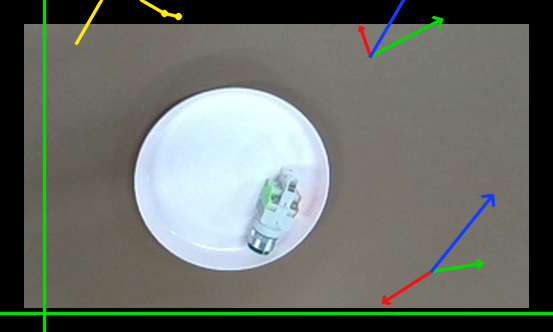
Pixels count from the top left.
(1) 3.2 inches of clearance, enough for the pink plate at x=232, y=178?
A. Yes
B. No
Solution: B. No
